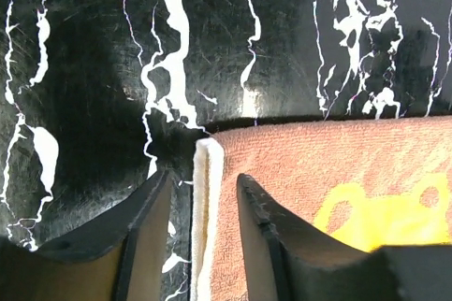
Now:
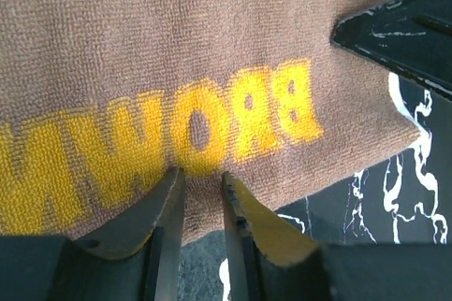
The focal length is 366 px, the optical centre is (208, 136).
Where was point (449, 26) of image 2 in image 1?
out of view
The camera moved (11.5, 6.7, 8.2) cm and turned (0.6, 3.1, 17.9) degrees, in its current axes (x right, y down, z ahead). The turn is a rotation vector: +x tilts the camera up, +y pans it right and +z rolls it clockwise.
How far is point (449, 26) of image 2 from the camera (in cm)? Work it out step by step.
In image 1: out of view, so can't triangulate
Depth by eye ≈ 14.7 cm
